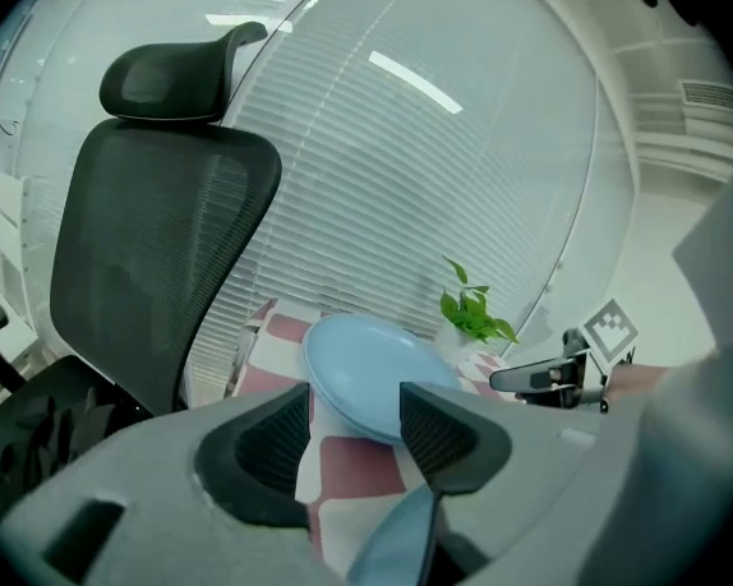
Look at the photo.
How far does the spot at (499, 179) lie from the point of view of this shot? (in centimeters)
42.0 cm
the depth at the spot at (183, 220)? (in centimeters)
16.0 cm
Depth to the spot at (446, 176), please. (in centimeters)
39.1 cm
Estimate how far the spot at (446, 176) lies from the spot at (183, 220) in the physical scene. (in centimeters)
49.4 cm
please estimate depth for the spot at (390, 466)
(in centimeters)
16.2 cm
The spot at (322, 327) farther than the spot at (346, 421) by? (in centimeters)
11.3 cm
